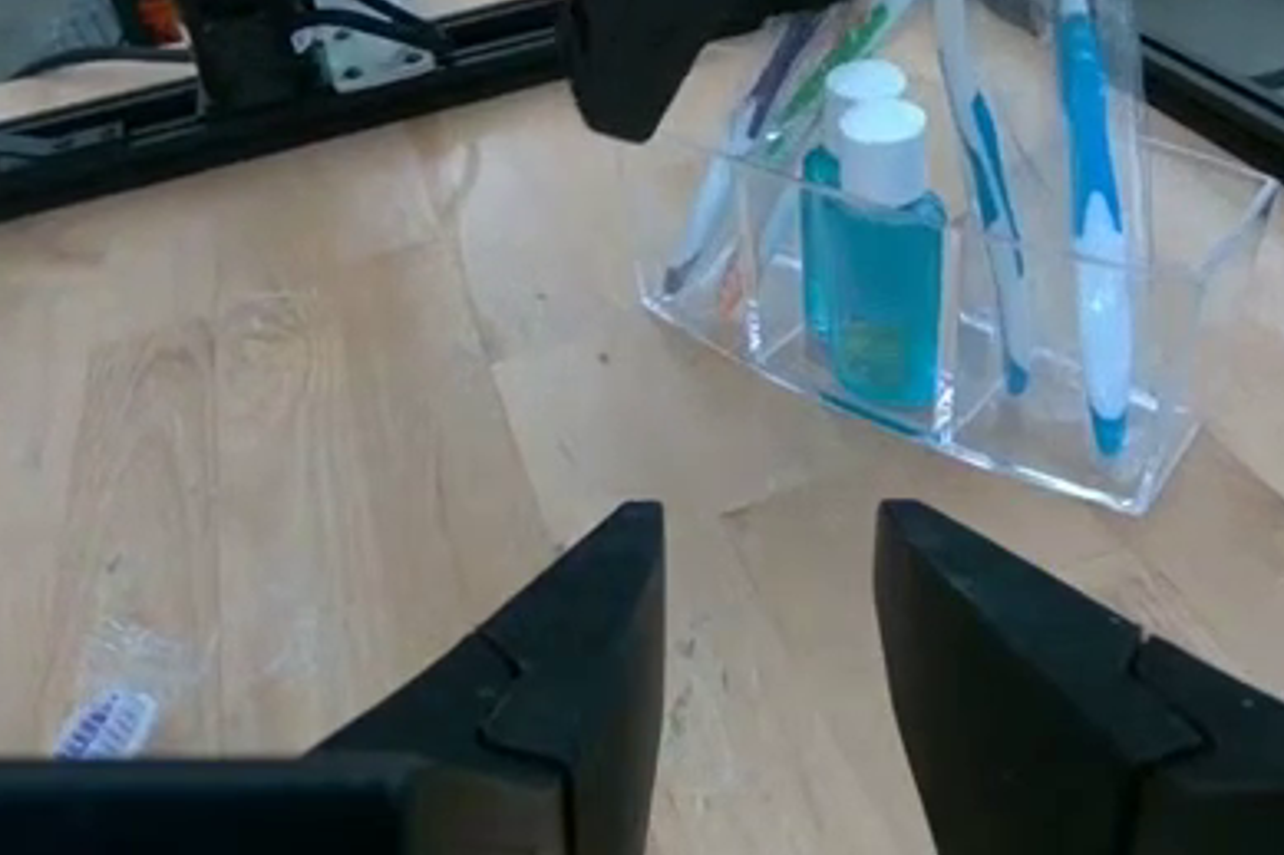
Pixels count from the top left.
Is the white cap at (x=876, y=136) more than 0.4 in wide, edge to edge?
yes
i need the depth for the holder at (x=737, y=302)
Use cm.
It's roughly 35.9 cm from the lens.
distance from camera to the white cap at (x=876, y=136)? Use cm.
Depth: 27.1 cm.
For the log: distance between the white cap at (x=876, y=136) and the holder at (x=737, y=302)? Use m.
Best guess: 0.100 m.
